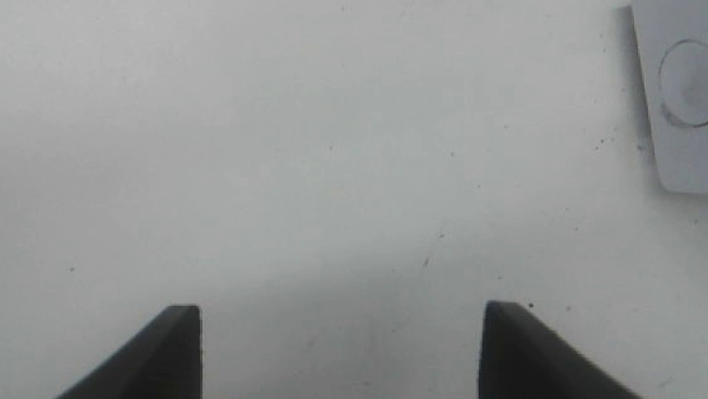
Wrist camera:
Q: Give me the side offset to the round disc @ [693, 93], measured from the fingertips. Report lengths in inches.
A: right 5.8 in
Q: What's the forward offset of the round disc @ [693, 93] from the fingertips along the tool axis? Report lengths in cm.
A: 15.4 cm
